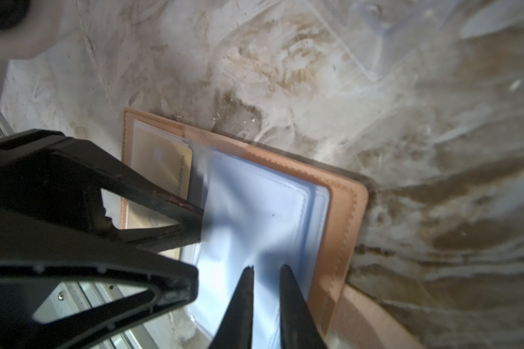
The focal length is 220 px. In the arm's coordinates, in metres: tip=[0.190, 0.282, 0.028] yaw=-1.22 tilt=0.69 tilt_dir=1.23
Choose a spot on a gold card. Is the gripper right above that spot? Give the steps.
Gold card: at (170, 170)
Going straight down, the gripper lands at: (272, 271)
Offset right in the picture: about -0.073 m
Offset up in the picture: about 0.039 m
Picture right, in the arm's axes = (cos(yaw), sin(yaw)) = (cos(-1.22), sin(-1.22)) = (0.344, -0.939)
Picture up, in the arm's axes = (-sin(yaw), cos(yaw)) = (0.939, 0.344)
Move = offset right * picture right + offset up * picture up = -0.073 * (0.344, -0.939) + 0.039 * (0.939, 0.344) = (0.012, 0.082) m
Target = tip + move = (0.190, 0.282) + (0.012, 0.082) = (0.202, 0.364) m
Distance to move = sqrt(0.012^2 + 0.082^2) = 0.083 m
Lined up (within 0.02 m)? 0.083 >= 0.02, so no
